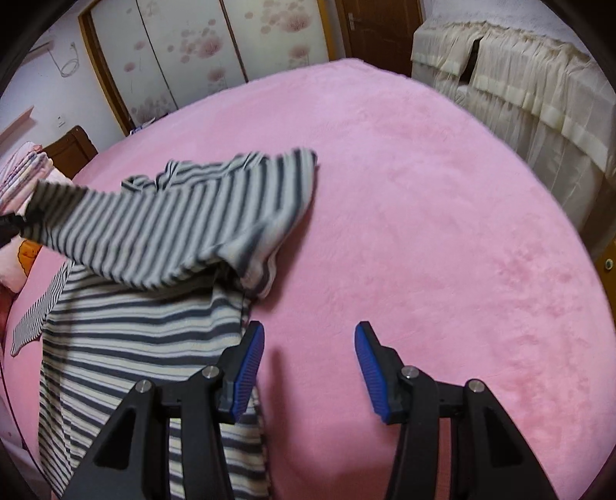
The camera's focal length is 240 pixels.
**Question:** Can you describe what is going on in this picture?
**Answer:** A striped garment is partly folded over on a pink-covered bed, with dark gripper fingers with blue tips in the foreground.

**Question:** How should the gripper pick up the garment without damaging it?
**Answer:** Pinch the fabric gently, lift slowly

**Question:** How far would I have to move to get from the spot at (178, 244) to the striped shirt seen at (162, 230) in a straight line (inches)?
**Answer:** 1.5

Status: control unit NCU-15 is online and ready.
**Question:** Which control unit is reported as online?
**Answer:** The control unit reported as online is NCU-15.

**Question:** Does the spot at (435, 278) sit beyond the 2.9 inches mark from the camera? (Y/N)
**Answer:** Y

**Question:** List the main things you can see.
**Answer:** Striped garment, pink bedding, gripper fingers, floral panels, door, ruffled cover

**Question:** Order the striped shirt seen at (162, 230) and the spot at (128, 191) by distance to the camera: which is closest?
**Answer:** striped shirt seen at (162, 230)

